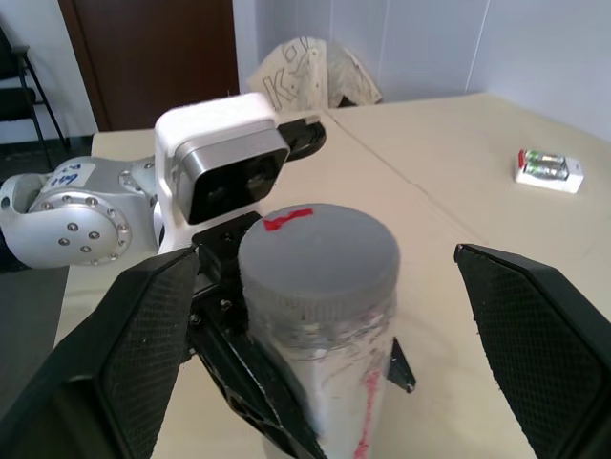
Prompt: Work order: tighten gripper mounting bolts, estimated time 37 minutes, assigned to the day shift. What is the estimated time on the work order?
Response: 37 minutes

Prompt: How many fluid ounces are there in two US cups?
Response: There are 16 US fluid ounces in two US cups.

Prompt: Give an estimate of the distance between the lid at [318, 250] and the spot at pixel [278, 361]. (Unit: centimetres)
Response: Around 3.7cm.

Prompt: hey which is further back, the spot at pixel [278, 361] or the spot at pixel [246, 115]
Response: The spot at pixel [246, 115] sits farther back.

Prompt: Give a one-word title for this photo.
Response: Grasping

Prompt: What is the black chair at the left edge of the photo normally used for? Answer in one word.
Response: Sitting

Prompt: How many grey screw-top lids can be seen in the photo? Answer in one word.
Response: One

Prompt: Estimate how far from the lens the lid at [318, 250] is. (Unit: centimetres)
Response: Roughly 11.1cm.

